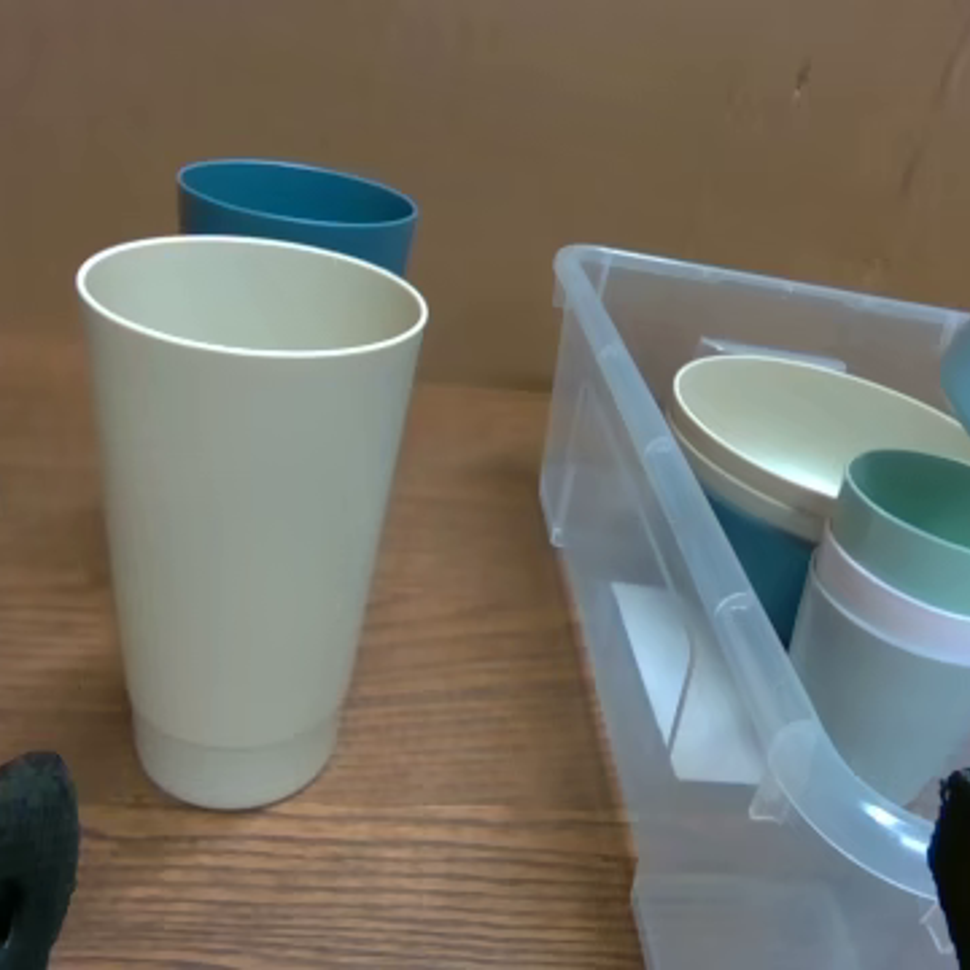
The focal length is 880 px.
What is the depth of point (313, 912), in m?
0.260
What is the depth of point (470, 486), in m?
0.499
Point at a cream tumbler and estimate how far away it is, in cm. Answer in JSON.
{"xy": [219, 462], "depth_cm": 21.0}
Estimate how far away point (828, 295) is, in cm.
49.7
